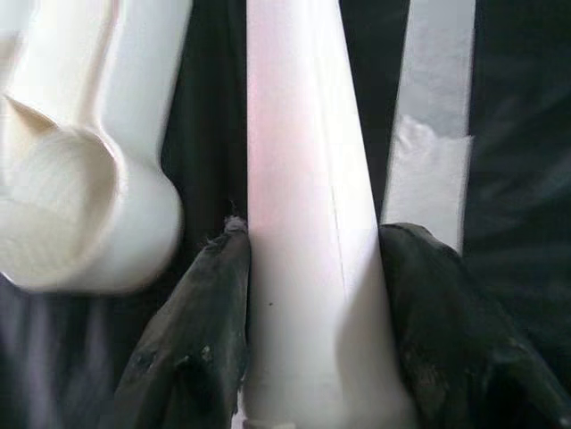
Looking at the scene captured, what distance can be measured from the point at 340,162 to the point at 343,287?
0.104ft

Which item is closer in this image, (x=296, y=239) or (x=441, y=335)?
(x=441, y=335)

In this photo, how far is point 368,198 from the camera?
0.092m

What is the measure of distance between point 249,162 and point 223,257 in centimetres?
3.5

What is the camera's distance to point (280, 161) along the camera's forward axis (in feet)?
0.305

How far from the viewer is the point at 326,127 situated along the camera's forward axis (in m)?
0.095

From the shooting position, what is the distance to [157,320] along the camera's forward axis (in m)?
0.064

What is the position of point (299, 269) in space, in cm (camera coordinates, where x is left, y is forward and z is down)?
(-0.3, 8.1, 1.3)

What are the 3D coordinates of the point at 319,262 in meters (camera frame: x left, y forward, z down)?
(-0.008, 0.080, 0.012)

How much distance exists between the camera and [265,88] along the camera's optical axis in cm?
10.3

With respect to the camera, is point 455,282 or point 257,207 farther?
point 257,207

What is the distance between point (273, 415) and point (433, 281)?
0.041 meters

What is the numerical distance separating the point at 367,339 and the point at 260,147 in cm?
5.5

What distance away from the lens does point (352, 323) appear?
2.96 inches

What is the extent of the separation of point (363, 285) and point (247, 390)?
0.111ft

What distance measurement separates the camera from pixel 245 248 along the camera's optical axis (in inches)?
3.50

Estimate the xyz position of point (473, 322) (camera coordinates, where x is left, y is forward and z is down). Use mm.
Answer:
(-30, 57, 18)

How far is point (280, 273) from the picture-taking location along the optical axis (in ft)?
0.270

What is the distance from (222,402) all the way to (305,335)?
0.021 m

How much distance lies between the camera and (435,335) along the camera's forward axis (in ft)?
0.203

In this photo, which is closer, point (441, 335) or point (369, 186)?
point (441, 335)
